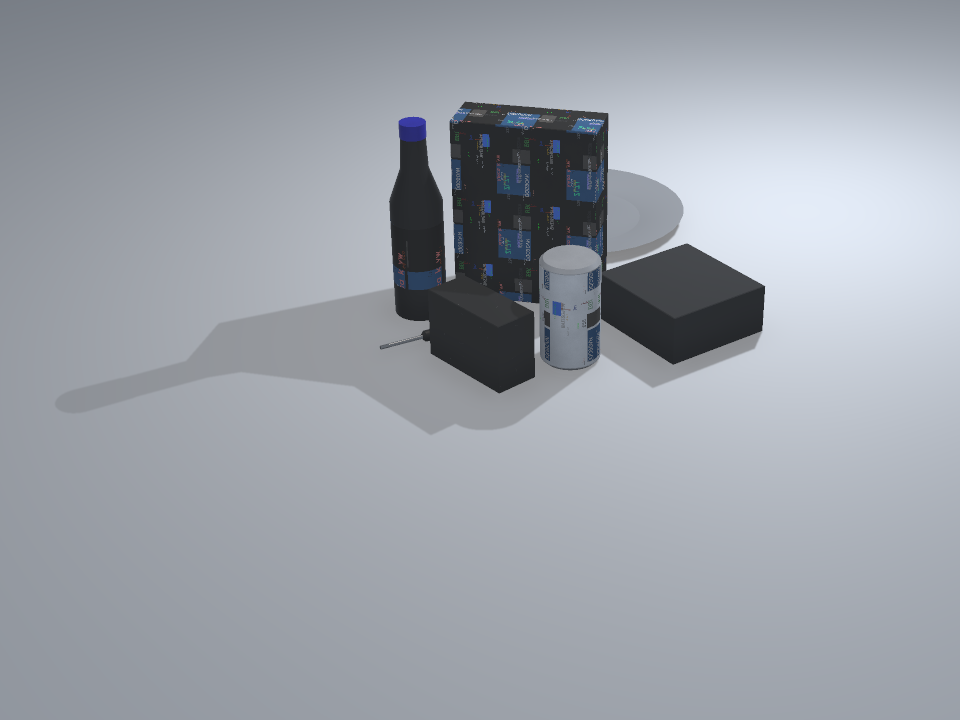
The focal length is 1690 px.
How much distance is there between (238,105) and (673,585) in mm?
1304

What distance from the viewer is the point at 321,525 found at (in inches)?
62.49

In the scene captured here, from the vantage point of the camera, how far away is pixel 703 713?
134.9 centimetres

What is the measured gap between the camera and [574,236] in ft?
6.24

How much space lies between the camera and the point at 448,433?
5.646 ft

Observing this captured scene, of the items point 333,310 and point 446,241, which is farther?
point 446,241

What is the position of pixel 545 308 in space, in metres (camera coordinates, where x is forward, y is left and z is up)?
(1.799, -0.070, 0.055)

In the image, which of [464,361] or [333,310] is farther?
[333,310]

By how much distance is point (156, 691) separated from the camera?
139.0 cm

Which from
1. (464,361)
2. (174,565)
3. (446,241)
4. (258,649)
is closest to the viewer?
(258,649)

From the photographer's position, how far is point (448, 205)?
220.2 cm

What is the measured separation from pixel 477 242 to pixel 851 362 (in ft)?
1.45

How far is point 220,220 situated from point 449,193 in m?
0.30

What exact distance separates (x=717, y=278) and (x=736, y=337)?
0.07 m

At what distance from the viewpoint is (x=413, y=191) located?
1858 mm

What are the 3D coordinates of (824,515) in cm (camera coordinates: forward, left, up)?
(157.9, -32.2, -14.5)

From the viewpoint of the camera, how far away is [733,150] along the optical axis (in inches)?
91.90

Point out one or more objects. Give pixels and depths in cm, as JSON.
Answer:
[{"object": "box", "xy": [525, 191], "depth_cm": 189.2}, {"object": "can", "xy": [570, 307], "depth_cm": 178.2}]
